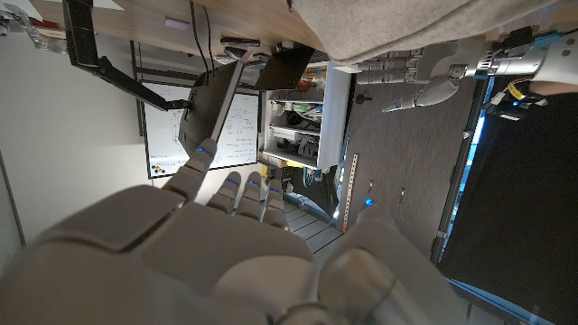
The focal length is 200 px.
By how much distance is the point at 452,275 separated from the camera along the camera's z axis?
1677mm

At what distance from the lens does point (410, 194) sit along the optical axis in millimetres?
1773

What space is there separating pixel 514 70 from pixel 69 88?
2361mm

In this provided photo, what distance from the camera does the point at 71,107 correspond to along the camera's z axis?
1541 millimetres

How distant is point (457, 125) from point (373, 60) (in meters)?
1.561

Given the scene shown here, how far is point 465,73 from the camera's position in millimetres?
357

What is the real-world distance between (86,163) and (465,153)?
3025mm

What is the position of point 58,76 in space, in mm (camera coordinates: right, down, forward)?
(-1664, -619, 1470)

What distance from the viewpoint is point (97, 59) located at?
0.440m

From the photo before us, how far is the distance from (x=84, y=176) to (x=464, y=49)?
7.894 ft

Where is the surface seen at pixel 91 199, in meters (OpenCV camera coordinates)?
(-1.683, 0.262, 1.743)

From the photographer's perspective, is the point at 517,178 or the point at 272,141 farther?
the point at 272,141

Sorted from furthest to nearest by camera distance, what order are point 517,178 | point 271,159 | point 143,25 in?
point 271,159, point 517,178, point 143,25

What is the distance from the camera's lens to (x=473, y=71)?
1.148ft

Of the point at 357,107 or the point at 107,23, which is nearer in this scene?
the point at 107,23

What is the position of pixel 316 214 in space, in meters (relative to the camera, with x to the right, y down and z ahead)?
(0.426, 0.586, 2.698)

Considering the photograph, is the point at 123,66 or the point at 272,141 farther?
the point at 272,141

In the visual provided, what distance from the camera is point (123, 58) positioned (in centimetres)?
156.4

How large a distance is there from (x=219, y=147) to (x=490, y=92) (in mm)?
2239

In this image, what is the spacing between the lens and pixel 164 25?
2.487 ft

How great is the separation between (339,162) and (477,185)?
1.114 m

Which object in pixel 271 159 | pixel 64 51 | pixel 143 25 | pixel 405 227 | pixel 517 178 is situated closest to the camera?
pixel 143 25

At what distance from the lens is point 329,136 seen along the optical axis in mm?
1998
